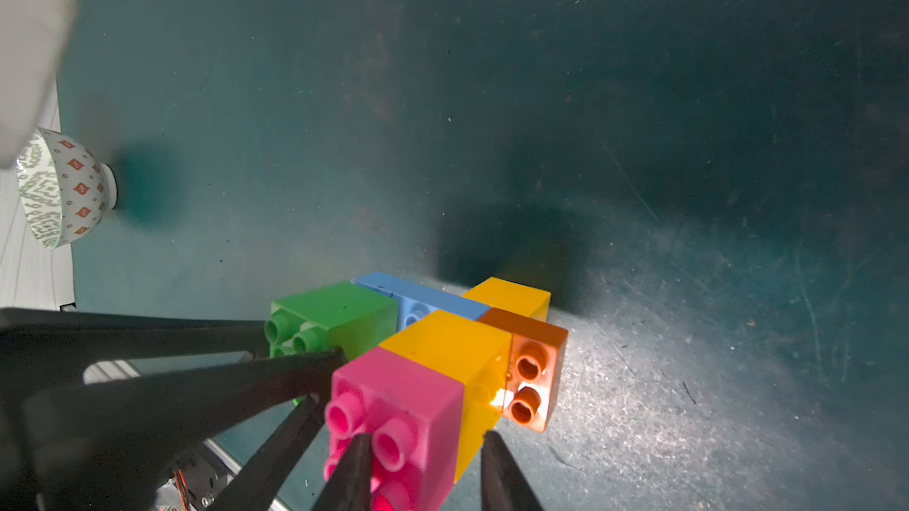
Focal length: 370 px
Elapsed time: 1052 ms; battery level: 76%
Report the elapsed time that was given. The elapsed time is 1052 ms.
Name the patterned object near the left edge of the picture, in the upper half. A small patterned bowl
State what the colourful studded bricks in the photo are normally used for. They are toy bricks that are joined together to build things.
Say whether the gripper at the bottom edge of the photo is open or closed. It is open
how far r the fingers from the pink brick near (395, 384)
[mm] Answer in a sentence. It measures 18 millimeters.
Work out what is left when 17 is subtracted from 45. 28
